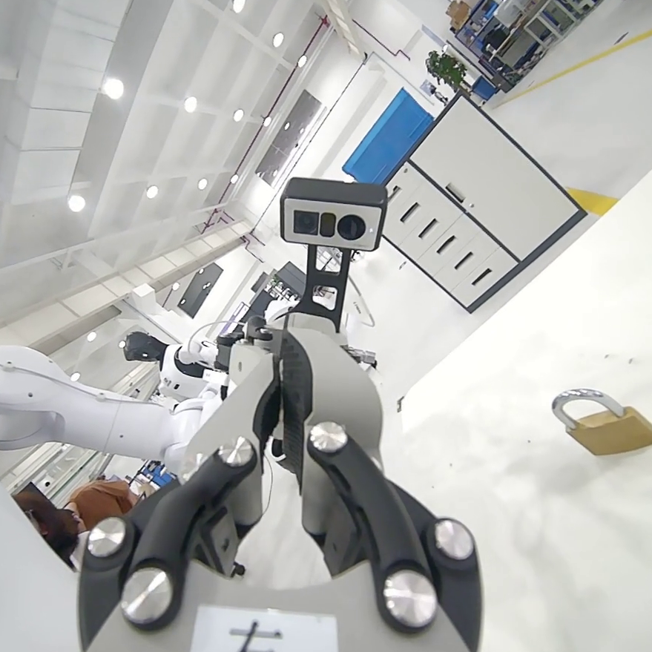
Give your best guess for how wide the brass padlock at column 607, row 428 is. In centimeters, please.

That'd be about 6.4 centimeters.

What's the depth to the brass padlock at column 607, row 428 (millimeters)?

Around 226 millimeters.

